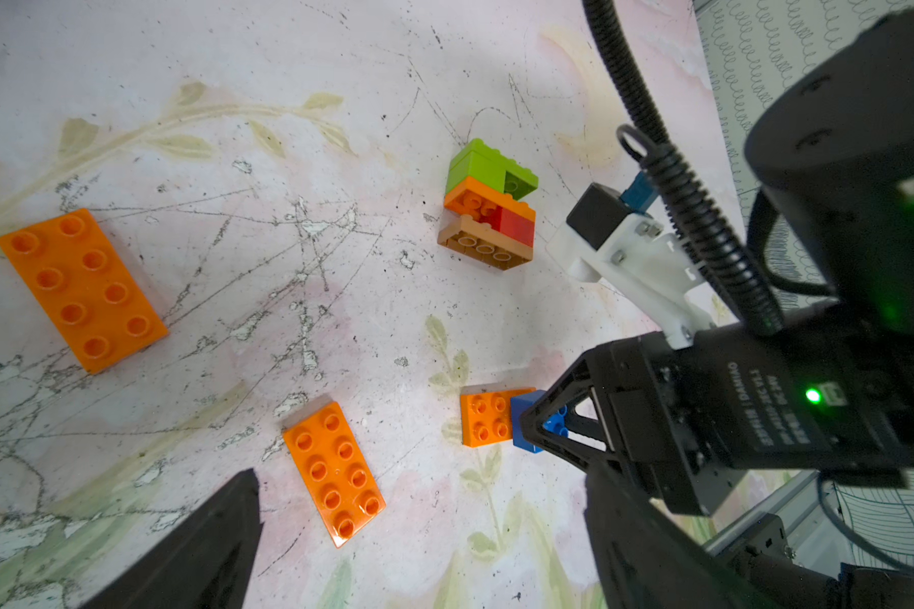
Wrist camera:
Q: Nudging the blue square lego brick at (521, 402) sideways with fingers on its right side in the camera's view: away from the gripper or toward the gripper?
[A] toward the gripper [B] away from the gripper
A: A
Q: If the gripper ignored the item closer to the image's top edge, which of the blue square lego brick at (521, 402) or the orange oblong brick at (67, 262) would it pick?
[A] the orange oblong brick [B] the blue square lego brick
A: B
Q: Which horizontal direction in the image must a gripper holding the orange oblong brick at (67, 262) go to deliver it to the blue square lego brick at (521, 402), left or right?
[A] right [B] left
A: A
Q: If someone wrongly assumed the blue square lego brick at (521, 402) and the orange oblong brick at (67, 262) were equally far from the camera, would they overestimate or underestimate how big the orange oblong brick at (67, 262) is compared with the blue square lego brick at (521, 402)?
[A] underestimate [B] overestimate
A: B
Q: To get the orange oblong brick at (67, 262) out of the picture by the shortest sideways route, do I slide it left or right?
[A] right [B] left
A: B
